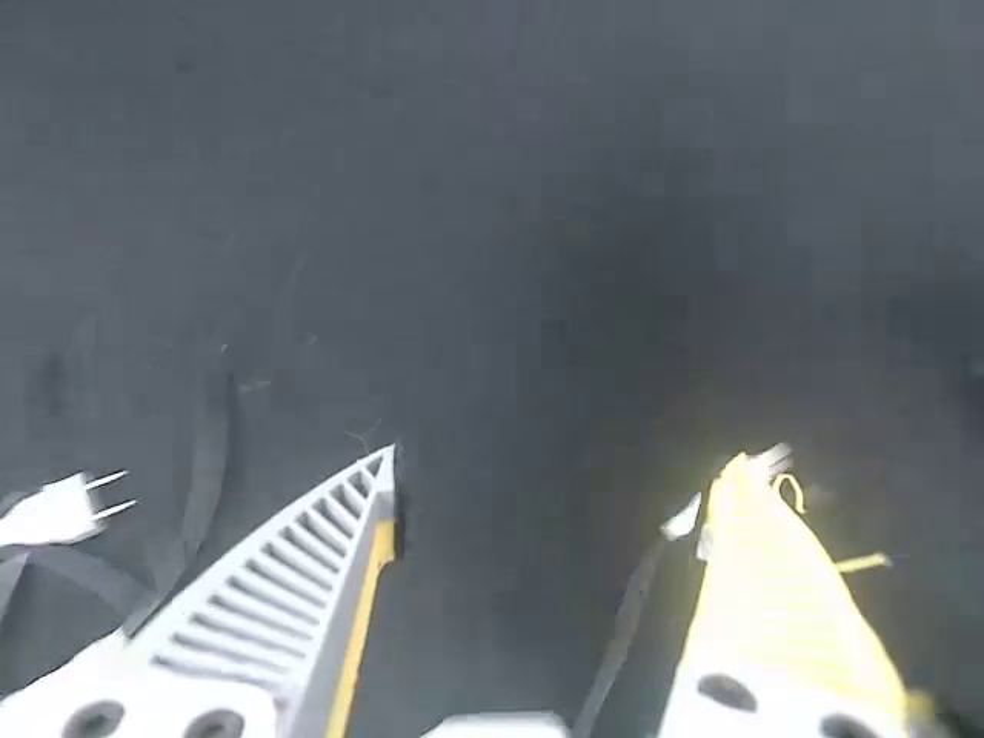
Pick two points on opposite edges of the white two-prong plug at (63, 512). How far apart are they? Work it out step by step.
Real size: about 2.7 cm
Endpoints: (53, 481), (75, 544)
Size in pixels = sqrt((75 - 53)^2 + (544 - 481)^2) = 67 px
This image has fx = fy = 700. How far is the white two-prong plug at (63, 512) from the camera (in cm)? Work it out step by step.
Depth = focal length * real size / size in pixels = 700 * 2.7 / 67 = 28.2 cm
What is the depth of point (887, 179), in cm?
33.9
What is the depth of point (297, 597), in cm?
8.8
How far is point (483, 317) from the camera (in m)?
0.313
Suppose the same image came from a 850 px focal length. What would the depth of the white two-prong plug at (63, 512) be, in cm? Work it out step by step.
Depth = focal length * real size / size in pixels = 850 * 2.7 / 67 = 34.3 cm
